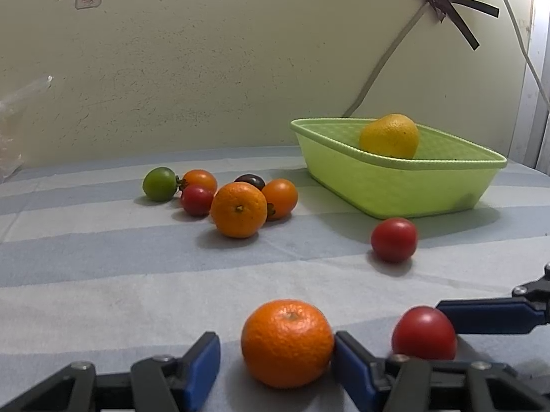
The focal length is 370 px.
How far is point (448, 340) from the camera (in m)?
0.148
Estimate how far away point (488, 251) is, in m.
0.254
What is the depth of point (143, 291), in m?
0.200
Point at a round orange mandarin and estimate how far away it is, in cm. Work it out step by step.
Pixel: (288, 343)
Edge pixels: (240, 344), (334, 344)
Size in the image = 334 - 240 = 94 px
True size: about 3.7 cm
Distance from the camera = focal length * true size / size in the image = 370 * 3.7 / 94 = 14.6 cm
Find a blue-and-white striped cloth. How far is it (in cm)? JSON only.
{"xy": [71, 292], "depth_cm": 19.4}
